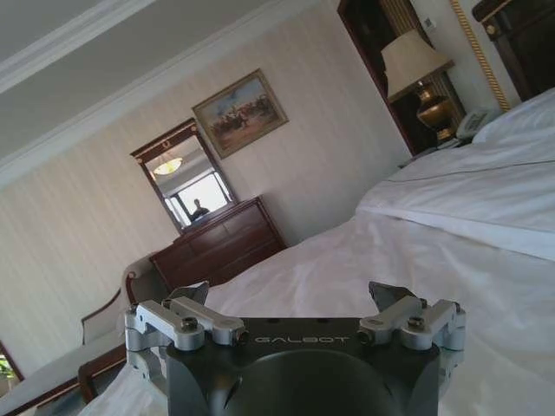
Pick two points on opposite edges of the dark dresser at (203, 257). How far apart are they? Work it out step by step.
True size ≈ 112.0 cm
Edge pixels: (165, 280), (270, 220)
Size in pixels = √((270 - 165)² + (280 - 220)²) = 121 px
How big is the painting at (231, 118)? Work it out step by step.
True size ≈ 79.6 cm
Edge pixels: (206, 134), (273, 94)
Size in pixels = √((273 - 206)² + (134 - 94)²) = 78 px
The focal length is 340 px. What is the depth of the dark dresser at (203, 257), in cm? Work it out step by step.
Depth = focal length × true size / size in pixels = 340 × 112.0 / 121 = 314.7 cm
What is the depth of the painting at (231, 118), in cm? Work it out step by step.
Depth = focal length × true size / size in pixels = 340 × 79.6 / 78 = 347.0 cm
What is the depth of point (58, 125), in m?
3.346
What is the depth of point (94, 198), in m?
3.554
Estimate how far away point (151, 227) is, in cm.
357.2
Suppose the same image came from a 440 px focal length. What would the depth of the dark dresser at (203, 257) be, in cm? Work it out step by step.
Depth = focal length × true size / size in pixels = 440 × 112.0 / 121 = 407.3 cm
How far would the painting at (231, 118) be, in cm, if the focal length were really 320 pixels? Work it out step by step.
Depth = focal length × true size / size in pixels = 320 × 79.6 / 78 = 326.6 cm
